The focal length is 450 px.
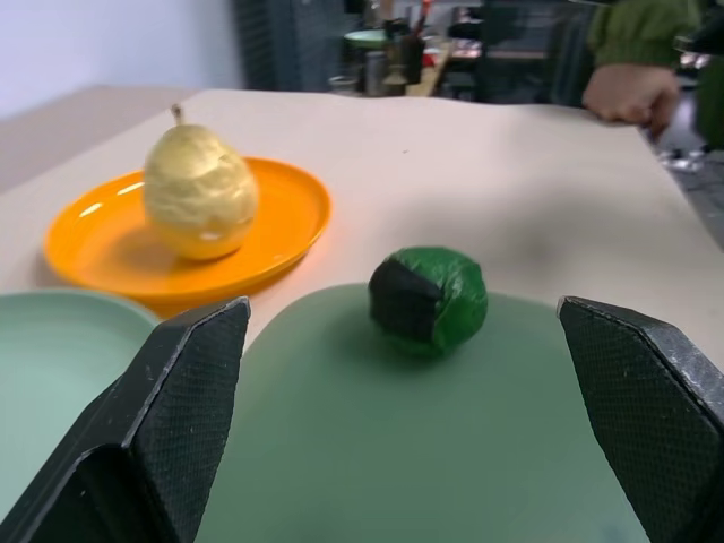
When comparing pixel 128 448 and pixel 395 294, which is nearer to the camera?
pixel 128 448

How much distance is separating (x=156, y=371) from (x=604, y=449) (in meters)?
0.081

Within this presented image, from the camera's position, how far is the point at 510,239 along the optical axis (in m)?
0.321

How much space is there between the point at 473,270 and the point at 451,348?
39 mm

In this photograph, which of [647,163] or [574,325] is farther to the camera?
[647,163]

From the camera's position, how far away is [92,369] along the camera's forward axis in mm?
218

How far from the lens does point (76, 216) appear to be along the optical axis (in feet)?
1.059

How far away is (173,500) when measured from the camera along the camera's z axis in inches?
2.50

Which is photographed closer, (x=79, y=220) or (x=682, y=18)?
(x=79, y=220)

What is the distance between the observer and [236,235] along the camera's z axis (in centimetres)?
28.9

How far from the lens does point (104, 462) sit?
0.055 metres

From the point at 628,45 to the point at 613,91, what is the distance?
1.91 inches

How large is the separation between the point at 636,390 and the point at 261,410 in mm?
162

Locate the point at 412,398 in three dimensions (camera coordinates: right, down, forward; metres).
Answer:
(0.023, 0.058, 0.205)

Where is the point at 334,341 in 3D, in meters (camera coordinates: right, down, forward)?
(-0.014, 0.036, 0.236)

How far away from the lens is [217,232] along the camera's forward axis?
0.276 metres

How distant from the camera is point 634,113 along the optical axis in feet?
1.683

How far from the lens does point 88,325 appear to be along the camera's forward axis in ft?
0.772

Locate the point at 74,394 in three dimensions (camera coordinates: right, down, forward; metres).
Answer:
(-0.135, 0.057, 0.207)

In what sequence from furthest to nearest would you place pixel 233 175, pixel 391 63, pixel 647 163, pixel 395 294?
pixel 391 63, pixel 647 163, pixel 233 175, pixel 395 294

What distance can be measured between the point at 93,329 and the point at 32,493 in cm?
20.9

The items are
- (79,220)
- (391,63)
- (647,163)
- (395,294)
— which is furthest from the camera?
(391,63)
